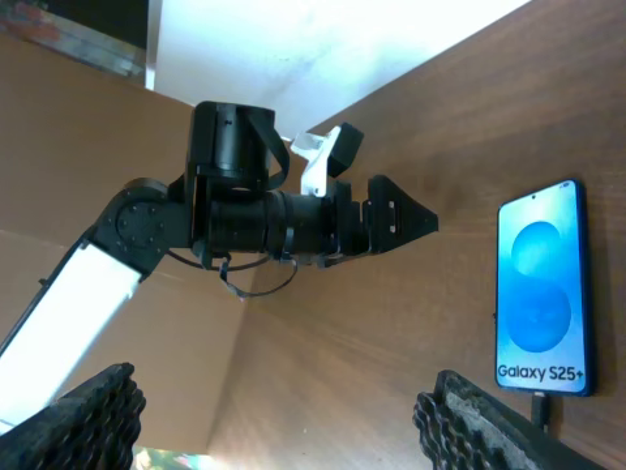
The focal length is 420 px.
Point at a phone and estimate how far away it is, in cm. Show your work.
Location: (543, 308)
Endpoints: (544, 188), (544, 391)
Apparent span = 391 - 188 = 203 px
Real span ≈ 15.6 cm
Distance from the camera = focal length × real span / apparent span = 420 × 15.6 / 203 = 32.3 cm
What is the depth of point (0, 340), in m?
0.87
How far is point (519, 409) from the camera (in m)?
0.32
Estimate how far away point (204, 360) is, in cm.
102.9
